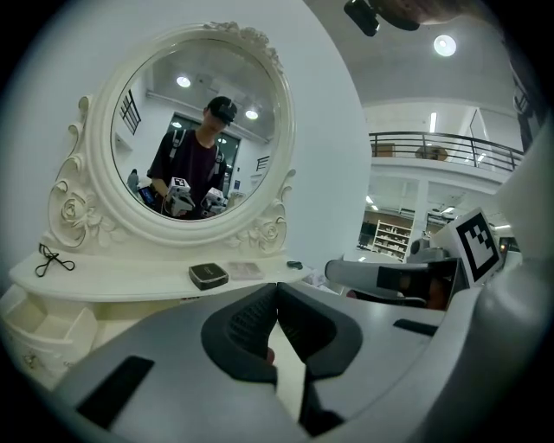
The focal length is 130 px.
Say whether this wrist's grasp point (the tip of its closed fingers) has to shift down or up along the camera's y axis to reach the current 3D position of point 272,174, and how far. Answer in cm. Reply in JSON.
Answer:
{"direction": "up", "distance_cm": 19.7}

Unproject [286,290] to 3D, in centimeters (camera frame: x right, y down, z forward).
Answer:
(0.8, 5.4, 9.3)

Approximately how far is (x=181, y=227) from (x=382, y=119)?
5.196 m

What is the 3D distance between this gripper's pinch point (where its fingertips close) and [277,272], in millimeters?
266

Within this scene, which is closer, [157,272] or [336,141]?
[157,272]

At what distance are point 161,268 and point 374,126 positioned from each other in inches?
200.94

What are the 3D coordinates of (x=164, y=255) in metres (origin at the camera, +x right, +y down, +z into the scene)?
(-0.256, 0.083, 0.244)

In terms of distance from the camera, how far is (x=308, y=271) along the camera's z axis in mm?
417

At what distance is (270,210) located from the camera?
0.414 metres

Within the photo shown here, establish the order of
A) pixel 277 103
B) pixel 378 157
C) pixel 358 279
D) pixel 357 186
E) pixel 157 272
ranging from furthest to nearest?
pixel 378 157, pixel 357 186, pixel 277 103, pixel 157 272, pixel 358 279

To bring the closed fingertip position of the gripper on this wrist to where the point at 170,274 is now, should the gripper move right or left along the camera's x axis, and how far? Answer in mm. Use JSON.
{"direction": "left", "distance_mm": 221}

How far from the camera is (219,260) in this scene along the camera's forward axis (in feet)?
1.074

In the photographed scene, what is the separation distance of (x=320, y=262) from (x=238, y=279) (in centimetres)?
66.5

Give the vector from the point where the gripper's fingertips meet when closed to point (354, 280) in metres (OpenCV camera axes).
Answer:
(0.069, 0.006, 0.001)

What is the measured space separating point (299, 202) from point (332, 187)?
1.015 feet

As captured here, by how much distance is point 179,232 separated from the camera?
0.249 metres

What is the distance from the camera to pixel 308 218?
23.30 inches

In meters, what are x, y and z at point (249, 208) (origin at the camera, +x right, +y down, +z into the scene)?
(-0.073, -0.033, 0.358)

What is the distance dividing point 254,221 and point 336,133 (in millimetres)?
701

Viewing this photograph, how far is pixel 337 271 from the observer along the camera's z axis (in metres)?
0.129

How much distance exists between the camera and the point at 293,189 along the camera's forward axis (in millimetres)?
482

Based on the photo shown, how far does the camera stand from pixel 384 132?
2650 millimetres

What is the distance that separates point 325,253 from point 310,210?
0.382 metres

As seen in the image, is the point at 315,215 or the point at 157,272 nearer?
the point at 157,272

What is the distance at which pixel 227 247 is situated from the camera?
1.137 feet

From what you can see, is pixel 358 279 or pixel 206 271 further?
pixel 206 271

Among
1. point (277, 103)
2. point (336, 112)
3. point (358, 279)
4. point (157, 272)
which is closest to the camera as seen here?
point (358, 279)
